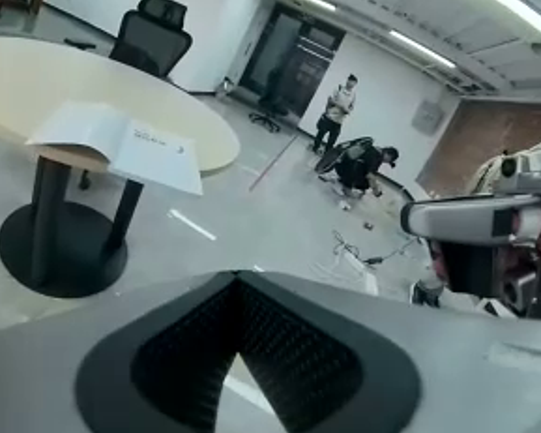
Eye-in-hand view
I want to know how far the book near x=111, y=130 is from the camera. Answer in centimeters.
That's 53.2 centimeters.
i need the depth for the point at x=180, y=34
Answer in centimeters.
146.5 centimeters, roughly.
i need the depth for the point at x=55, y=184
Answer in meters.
That's 0.663 meters.
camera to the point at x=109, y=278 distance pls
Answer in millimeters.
The point at x=109, y=278 sits about 1086 millimeters away.
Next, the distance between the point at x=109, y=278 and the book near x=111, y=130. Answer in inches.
It comes to 30.8 inches.
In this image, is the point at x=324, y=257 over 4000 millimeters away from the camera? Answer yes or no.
no
